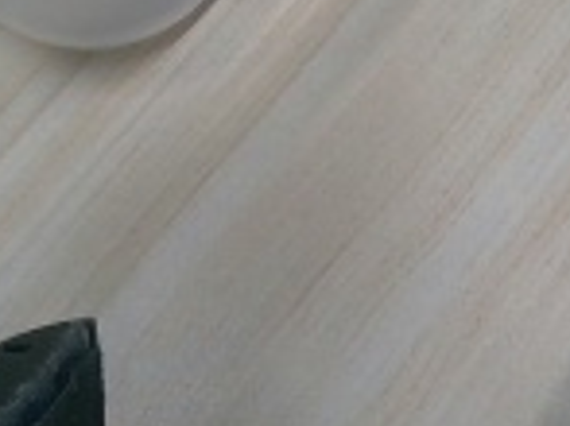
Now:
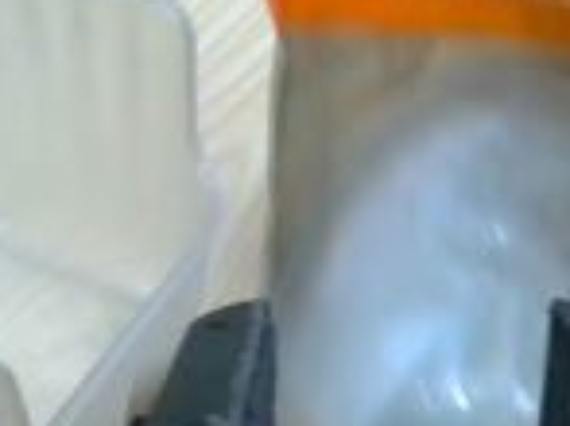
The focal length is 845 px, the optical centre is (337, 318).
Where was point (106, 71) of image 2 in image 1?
out of view
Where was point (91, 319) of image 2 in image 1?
out of view
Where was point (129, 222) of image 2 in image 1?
out of view
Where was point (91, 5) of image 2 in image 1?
out of view
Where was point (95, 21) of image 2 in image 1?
out of view
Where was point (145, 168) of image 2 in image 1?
out of view
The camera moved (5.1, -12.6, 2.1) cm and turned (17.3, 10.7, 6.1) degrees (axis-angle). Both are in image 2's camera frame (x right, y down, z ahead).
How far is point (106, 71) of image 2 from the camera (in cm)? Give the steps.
Match in image 1: out of view, so can't triangulate
Depth by eye ≈ 21.0 cm
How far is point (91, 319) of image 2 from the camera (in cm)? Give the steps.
Match in image 1: out of view, so can't triangulate
Depth by eye ≈ 24.6 cm
